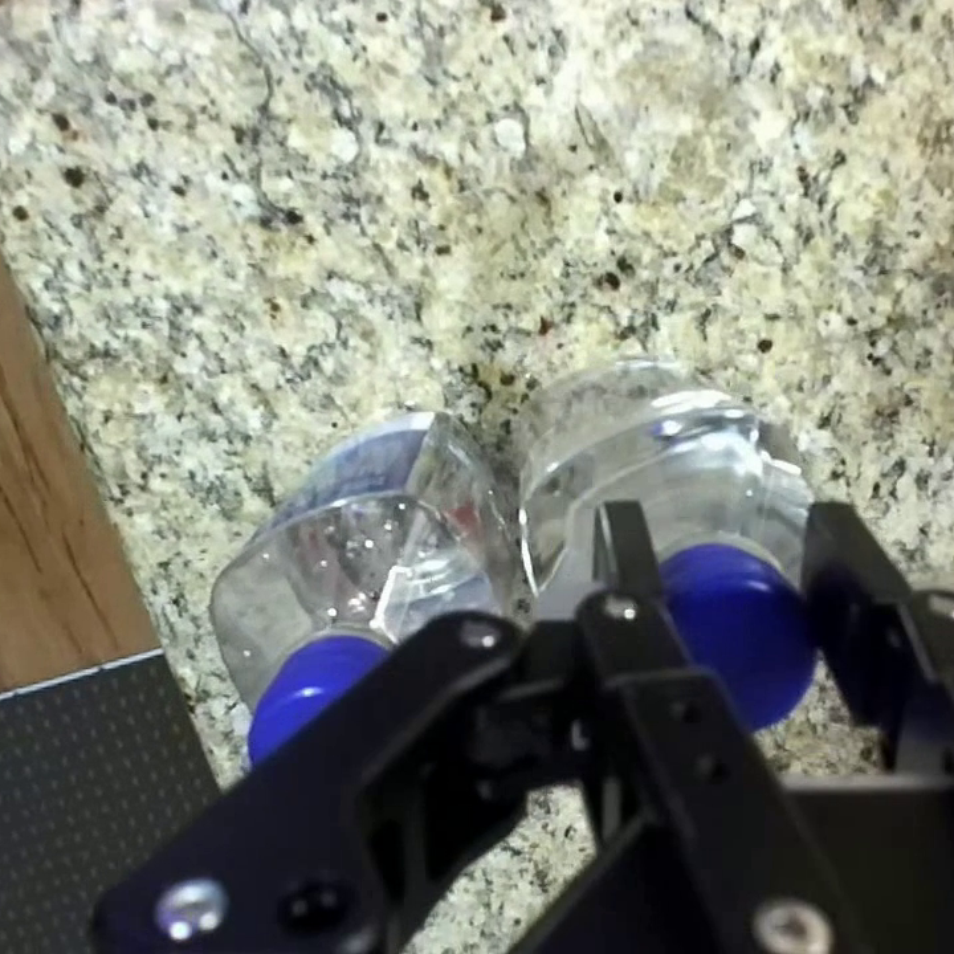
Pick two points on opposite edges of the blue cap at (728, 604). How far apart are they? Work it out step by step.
True span ≈ 3.2 cm
Edge pixels: (682, 550), (804, 694)
Span in the image = √((804 − 682)² + (694 − 550)²) = 189 px
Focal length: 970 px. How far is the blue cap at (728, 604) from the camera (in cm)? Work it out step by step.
Distance = focal length × true span ÷ span in the image = 970 × 3.2 ÷ 189 = 16.4 cm
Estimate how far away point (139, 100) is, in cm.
31.6
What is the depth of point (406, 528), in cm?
23.4
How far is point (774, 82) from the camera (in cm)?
32.7
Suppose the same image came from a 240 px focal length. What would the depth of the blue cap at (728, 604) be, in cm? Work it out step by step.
Distance = focal length × true span ÷ span in the image = 240 × 3.2 ÷ 189 = 4.1 cm
